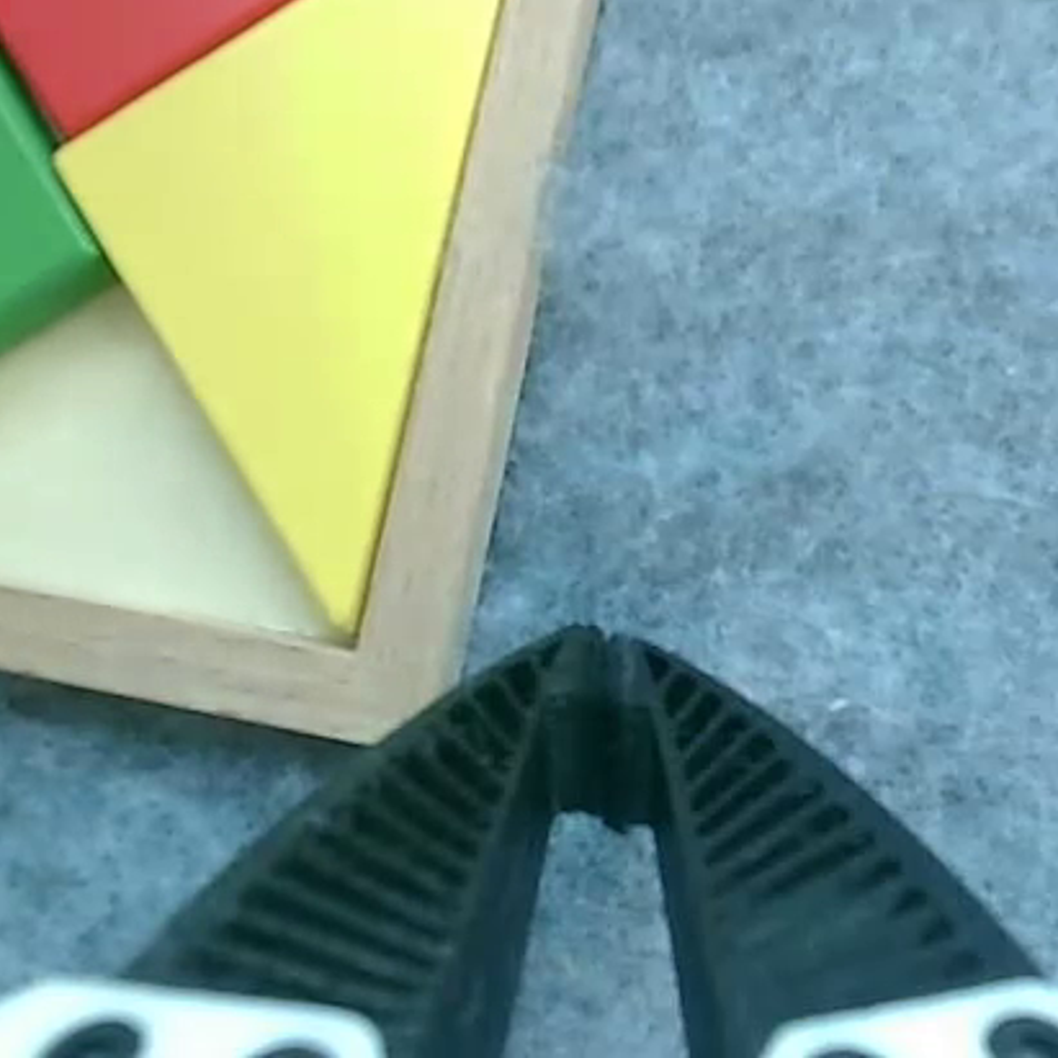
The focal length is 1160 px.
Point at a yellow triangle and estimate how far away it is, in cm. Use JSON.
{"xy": [269, 196], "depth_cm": 13.5}
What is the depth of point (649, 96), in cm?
14.4
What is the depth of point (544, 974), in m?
0.132
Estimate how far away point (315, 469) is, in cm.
13.1
